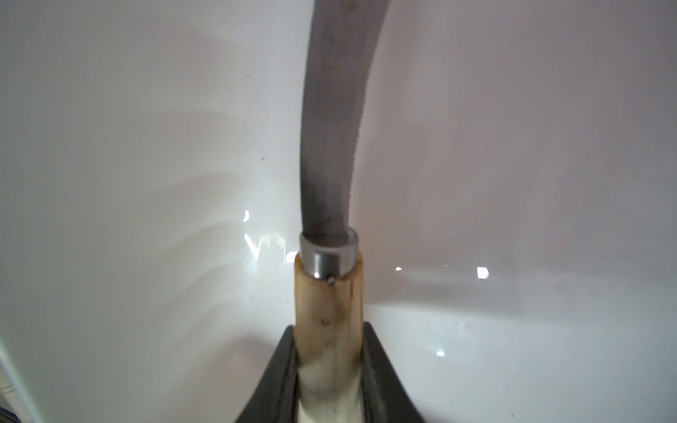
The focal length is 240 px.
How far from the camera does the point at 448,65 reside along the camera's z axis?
6.7 cm

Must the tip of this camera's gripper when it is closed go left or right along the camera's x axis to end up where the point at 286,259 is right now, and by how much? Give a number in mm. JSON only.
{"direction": "left", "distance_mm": 21}

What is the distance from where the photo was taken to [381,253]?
0.096 meters

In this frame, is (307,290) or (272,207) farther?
(272,207)

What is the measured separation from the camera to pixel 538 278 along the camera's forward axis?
0.266 ft

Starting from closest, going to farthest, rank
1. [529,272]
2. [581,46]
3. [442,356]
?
[581,46] < [529,272] < [442,356]

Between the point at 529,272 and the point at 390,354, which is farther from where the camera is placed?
the point at 390,354

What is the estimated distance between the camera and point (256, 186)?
0.308 feet

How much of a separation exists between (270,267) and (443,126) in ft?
0.292

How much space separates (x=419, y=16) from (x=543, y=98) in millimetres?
39

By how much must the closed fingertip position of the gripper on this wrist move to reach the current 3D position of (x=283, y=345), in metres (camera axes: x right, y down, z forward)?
(-0.017, -0.007, -0.016)

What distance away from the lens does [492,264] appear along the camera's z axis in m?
0.084

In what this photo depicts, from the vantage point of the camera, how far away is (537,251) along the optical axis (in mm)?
78

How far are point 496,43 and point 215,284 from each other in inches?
5.02

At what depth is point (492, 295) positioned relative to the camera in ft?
0.291

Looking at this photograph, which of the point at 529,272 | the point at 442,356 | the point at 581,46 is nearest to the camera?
the point at 581,46

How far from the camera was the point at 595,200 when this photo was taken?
68mm

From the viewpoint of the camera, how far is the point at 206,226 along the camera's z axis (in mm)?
89

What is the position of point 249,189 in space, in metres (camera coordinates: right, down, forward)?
(-0.033, -0.006, 0.095)

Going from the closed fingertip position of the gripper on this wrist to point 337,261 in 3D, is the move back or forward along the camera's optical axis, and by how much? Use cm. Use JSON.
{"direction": "back", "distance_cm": 3.2}

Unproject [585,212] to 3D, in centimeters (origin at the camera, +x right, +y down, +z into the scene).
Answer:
(7.5, 0.2, 7.0)

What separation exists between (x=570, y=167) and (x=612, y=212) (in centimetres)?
1.8

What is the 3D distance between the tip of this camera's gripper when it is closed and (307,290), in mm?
42

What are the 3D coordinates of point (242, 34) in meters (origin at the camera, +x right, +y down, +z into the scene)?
(-0.027, -0.048, 0.072)
